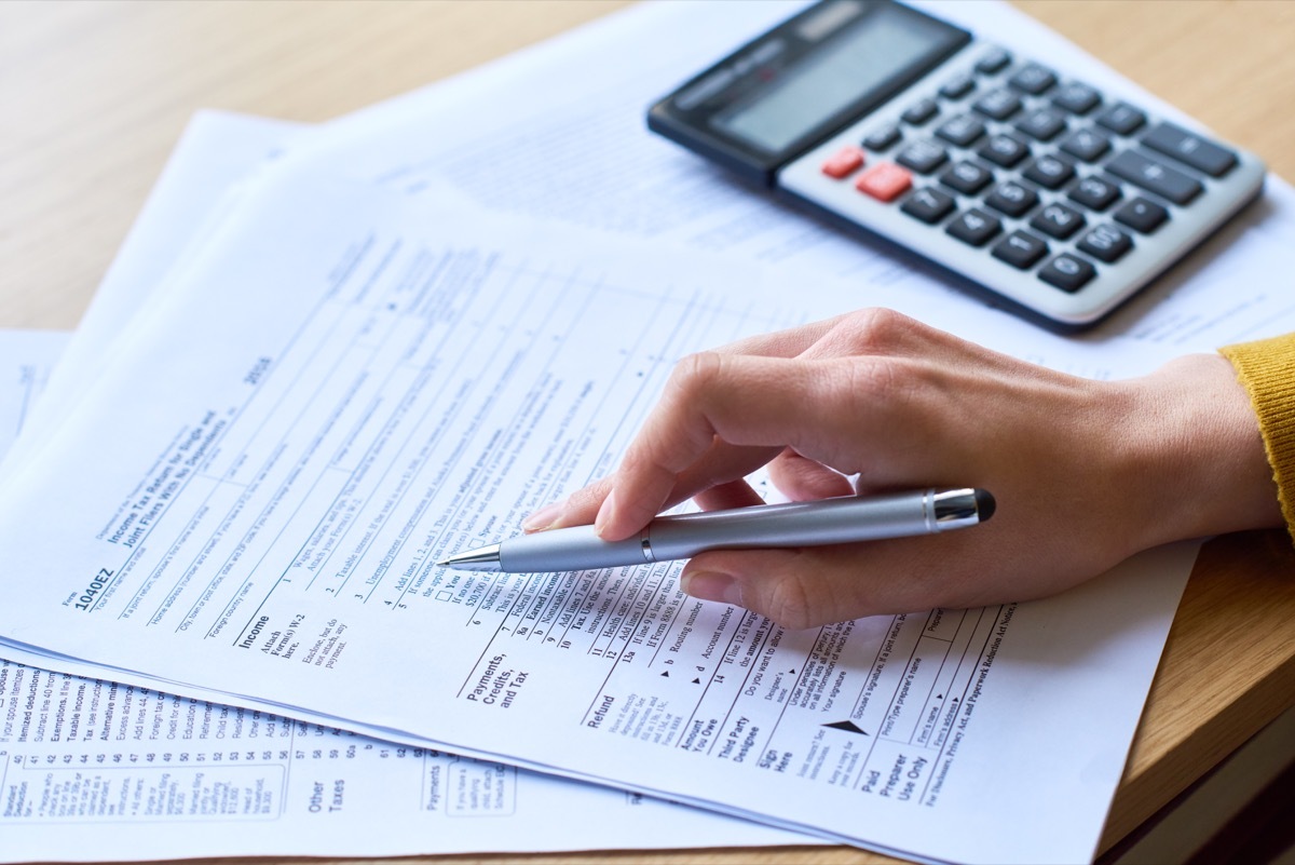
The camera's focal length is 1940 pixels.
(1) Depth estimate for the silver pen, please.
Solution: Roughly 45.0cm
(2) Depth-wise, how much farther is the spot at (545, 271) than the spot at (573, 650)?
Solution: Roughly 11.3cm
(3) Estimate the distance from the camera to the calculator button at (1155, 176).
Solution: Roughly 55.6cm
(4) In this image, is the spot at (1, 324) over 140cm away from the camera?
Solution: No
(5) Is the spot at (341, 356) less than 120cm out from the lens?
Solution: Yes
